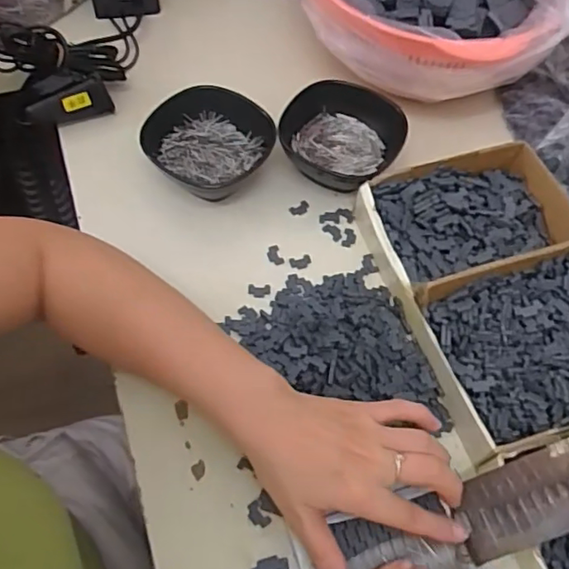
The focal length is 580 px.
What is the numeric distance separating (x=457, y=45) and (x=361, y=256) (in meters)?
0.191

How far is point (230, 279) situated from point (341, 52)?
242mm

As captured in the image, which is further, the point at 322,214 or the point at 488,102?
the point at 488,102

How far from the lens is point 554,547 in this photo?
371 millimetres

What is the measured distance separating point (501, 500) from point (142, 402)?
0.255 meters

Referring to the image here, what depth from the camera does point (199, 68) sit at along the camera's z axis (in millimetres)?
667

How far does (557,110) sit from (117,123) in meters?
0.429

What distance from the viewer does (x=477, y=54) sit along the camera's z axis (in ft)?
1.577

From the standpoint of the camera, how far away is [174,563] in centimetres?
38.1

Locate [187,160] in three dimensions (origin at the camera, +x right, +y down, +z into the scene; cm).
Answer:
(-8.5, -10.9, 51.1)

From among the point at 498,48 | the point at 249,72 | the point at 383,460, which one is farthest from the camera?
the point at 249,72

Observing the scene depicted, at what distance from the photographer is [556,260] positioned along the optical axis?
456 millimetres

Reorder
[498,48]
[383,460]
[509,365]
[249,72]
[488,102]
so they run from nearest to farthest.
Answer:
[383,460] < [509,365] < [498,48] < [488,102] < [249,72]

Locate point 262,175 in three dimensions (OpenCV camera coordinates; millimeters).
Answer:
(-20, -101, 541)

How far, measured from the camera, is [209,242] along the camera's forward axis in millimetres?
512

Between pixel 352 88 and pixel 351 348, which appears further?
pixel 352 88

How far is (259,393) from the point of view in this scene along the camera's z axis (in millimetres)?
365

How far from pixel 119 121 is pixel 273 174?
164mm

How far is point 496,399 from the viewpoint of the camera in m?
0.414

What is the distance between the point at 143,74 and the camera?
644 millimetres

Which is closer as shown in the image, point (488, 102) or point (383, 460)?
point (383, 460)

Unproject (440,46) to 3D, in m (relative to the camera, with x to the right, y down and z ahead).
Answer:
(0.130, -0.198, 0.484)

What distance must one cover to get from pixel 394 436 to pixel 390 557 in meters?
0.079
